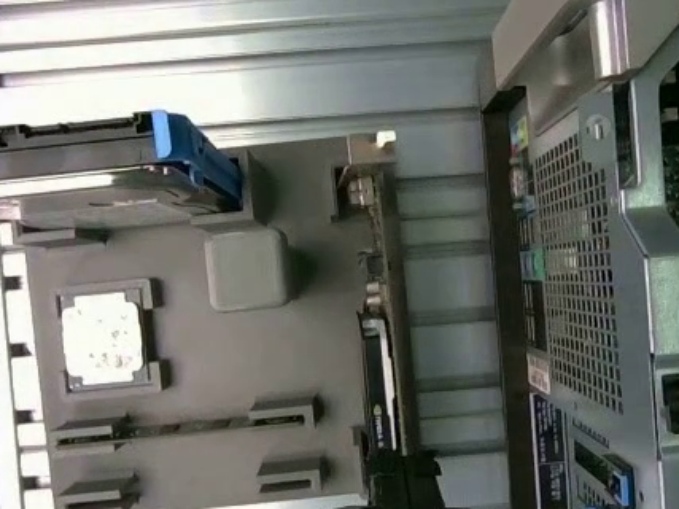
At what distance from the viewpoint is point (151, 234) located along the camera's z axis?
1.232 ft

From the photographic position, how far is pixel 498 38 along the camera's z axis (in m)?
0.311

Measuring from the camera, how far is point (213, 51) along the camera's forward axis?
0.385 meters

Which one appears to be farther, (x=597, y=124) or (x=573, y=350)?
(x=573, y=350)

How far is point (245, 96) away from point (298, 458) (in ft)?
0.721

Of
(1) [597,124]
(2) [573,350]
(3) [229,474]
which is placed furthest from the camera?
(3) [229,474]

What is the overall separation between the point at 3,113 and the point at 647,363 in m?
0.377

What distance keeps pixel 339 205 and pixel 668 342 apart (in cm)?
18.9

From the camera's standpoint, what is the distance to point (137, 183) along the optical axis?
0.234 meters

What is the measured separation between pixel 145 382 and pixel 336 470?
0.123 m

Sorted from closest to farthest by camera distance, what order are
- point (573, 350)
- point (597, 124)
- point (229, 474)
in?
point (597, 124)
point (573, 350)
point (229, 474)

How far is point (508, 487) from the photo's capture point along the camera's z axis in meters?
0.371

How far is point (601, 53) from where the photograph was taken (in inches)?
8.46

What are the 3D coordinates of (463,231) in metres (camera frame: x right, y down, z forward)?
(0.075, -0.014, 0.377)

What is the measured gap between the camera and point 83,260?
0.376 m

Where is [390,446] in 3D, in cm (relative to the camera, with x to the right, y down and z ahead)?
(2.4, 9.1, 29.3)

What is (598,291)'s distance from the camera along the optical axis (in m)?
0.245

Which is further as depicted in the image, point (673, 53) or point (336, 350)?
point (336, 350)

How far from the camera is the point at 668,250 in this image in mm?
203

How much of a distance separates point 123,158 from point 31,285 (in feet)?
0.636

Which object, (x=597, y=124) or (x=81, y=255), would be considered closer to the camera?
(x=597, y=124)

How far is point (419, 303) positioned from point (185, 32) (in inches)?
8.49

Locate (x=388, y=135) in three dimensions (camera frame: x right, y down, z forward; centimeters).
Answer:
(2.0, -4.7, 25.0)
